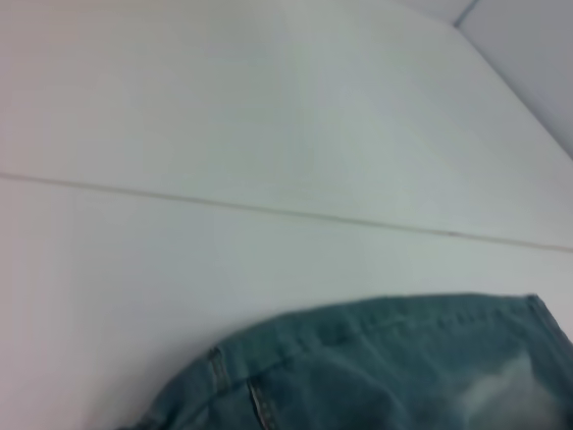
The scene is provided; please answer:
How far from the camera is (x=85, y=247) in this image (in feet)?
1.238

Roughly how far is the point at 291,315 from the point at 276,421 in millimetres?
77

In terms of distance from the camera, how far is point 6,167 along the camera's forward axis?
1.277 feet

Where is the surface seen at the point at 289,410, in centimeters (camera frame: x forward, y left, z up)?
(35.7, -0.1, -11.3)

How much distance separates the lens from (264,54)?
0.714 meters

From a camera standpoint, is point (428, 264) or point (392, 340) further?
point (428, 264)

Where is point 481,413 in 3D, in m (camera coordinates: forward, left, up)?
(0.445, -0.138, -0.140)

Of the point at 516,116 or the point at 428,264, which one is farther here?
the point at 516,116

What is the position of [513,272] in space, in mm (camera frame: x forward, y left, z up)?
(656, -235, -60)

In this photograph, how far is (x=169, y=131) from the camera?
0.509m

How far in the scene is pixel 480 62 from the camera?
3.894 ft

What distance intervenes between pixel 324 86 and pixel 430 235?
0.763 ft

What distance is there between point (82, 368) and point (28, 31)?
12.22 inches

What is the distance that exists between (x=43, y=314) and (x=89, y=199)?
10.0cm

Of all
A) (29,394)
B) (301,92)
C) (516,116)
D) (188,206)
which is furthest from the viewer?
(516,116)

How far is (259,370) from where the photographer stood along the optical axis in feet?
1.192

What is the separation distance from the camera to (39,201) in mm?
384

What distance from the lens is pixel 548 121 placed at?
1.105m

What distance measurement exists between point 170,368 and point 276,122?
0.325m

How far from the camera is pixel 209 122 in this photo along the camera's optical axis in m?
0.551

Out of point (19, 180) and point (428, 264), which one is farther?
point (428, 264)

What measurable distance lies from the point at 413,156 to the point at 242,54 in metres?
0.228

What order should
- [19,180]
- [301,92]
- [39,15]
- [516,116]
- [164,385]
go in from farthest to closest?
[516,116], [301,92], [39,15], [19,180], [164,385]
